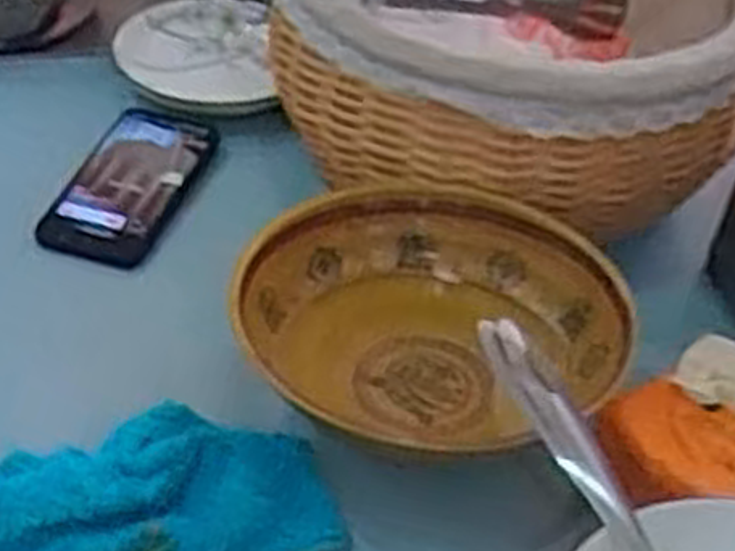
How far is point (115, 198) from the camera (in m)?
0.84
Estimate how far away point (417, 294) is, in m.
0.67
